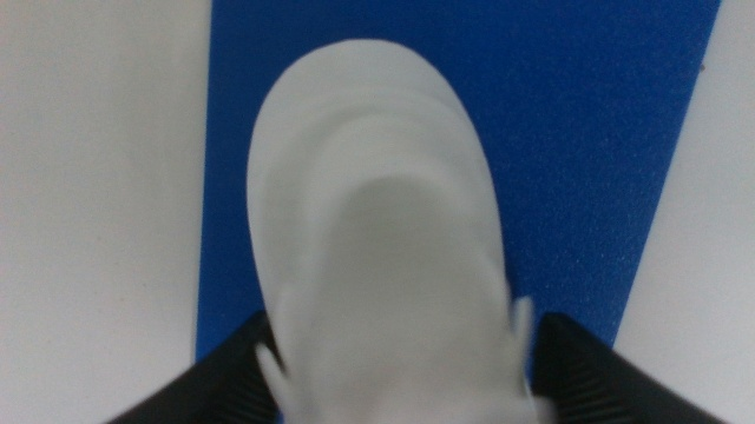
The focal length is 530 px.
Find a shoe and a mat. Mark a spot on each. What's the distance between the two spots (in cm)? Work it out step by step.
Shoe: at (378, 237), depth ≈ 12.3 cm
Mat: at (590, 118), depth ≈ 13.1 cm
Offset in the image plane ≈ 5.9 cm
Depth offset = 13.1 − 12.3 = 0.8 cm
Total distance = √(offset in the image plane² + depth offset²) = √(5.9² + 0.8²) = 6.0 cm
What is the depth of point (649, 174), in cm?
13.4
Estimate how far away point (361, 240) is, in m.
0.12
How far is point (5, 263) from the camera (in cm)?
14.7
